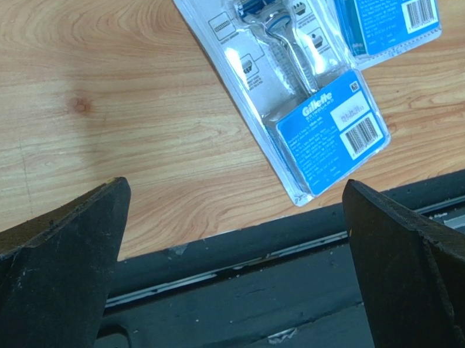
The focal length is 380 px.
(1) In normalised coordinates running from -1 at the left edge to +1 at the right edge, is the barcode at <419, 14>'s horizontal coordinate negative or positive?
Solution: positive
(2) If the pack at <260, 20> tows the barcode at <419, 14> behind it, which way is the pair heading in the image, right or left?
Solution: left
